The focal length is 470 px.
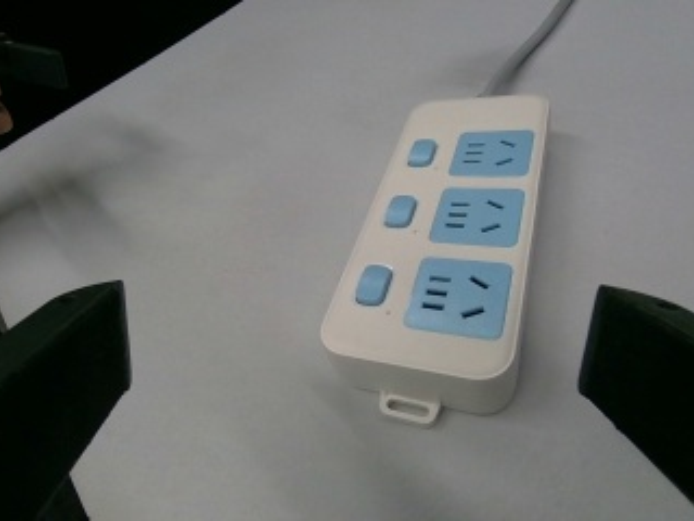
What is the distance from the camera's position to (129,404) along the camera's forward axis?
21.8cm

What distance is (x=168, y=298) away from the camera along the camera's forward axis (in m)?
0.260

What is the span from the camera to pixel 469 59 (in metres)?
0.342

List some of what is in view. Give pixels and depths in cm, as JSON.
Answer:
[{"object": "strip", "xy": [445, 248], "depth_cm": 19.4}]

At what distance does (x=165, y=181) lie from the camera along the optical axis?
34.9cm

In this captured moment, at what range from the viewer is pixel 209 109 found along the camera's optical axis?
413 mm

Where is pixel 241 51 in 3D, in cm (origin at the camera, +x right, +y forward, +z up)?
(-11.1, 48.6, 22.0)

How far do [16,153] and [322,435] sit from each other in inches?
19.60

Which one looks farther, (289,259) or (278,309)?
(289,259)

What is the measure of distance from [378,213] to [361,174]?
7.6 centimetres

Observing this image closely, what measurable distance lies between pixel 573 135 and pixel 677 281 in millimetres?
103

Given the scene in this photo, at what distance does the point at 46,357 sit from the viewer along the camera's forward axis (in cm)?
6.3

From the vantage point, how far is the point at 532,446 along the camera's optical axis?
164mm

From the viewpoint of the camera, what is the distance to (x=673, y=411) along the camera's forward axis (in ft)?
0.252

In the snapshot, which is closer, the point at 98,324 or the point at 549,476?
the point at 98,324

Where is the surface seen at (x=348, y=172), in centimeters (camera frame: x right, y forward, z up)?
(0.0, 29.3, 5.4)

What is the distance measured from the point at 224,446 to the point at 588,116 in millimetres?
251

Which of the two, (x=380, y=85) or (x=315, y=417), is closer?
(x=315, y=417)
